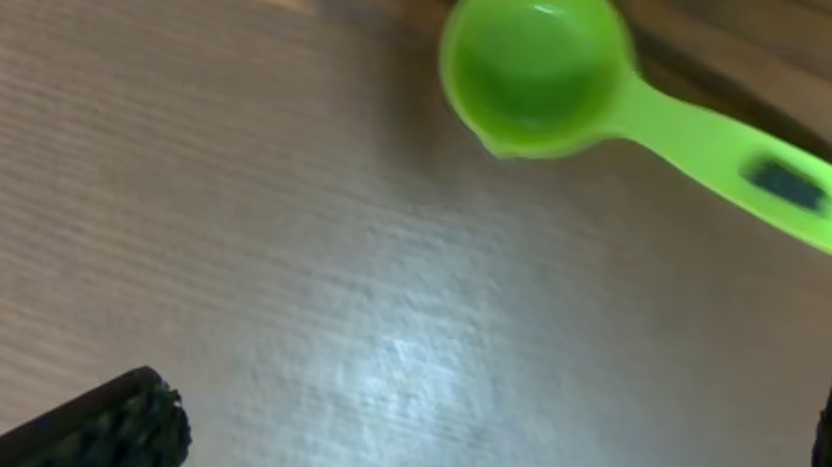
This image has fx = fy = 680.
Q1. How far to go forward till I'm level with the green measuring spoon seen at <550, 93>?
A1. 9.5cm or so.

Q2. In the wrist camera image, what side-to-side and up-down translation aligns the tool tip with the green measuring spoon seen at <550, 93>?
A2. Shift it 1.2cm right and 1.5cm up.

